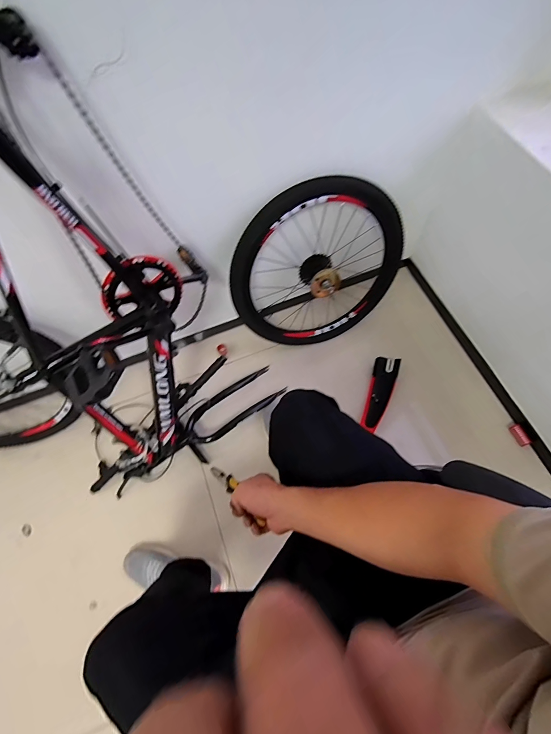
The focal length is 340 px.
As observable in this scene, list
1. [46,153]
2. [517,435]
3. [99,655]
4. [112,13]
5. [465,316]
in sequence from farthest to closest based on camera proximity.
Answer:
[465,316] → [517,435] → [112,13] → [46,153] → [99,655]

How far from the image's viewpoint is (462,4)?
0.791m

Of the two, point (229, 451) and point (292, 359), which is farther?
point (292, 359)

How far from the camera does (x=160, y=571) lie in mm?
870

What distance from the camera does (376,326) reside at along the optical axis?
1.171m

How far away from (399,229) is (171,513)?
1.065 m

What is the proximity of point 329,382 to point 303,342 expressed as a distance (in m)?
0.169

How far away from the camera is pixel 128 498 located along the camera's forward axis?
1.025 meters

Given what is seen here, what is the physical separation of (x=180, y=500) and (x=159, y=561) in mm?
173

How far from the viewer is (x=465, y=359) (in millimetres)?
1133

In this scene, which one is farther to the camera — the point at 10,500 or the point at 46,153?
the point at 10,500

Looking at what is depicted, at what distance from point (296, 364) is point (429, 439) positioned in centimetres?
49.1

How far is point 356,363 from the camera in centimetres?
119.4

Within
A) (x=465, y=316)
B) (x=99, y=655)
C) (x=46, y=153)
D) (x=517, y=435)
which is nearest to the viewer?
(x=99, y=655)

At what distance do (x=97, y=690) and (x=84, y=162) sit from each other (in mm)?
830

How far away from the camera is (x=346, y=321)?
1.177 meters

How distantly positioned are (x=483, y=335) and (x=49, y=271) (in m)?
1.240

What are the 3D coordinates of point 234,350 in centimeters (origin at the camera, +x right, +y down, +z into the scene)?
(-14.5, -5.7, 120.3)

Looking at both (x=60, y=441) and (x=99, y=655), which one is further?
(x=60, y=441)

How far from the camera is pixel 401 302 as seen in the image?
116.1 cm

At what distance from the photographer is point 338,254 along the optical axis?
100.7 cm

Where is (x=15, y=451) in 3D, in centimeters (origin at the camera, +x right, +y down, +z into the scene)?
(-82.3, 26.8, 107.8)

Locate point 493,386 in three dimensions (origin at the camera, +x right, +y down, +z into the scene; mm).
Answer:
(688, 62, 1075)
